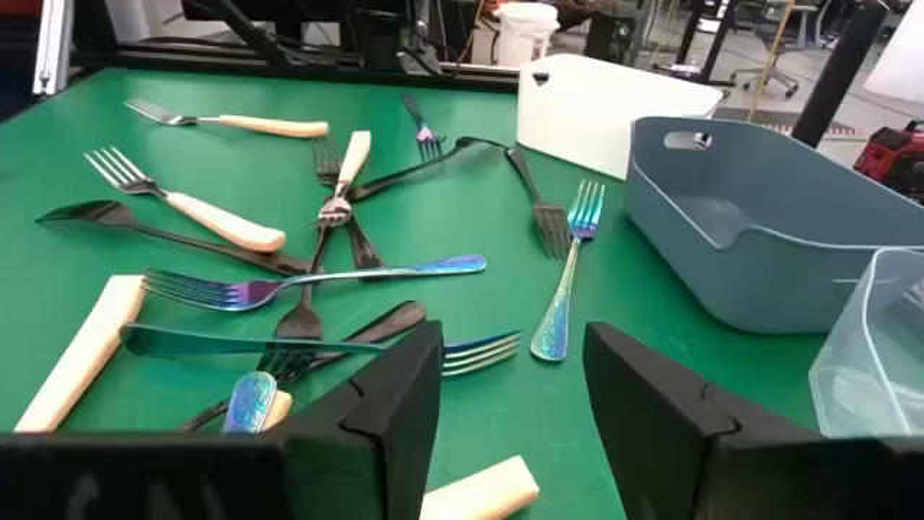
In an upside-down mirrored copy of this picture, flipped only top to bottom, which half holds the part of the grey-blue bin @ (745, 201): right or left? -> right
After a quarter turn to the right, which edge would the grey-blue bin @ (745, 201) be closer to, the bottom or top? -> bottom
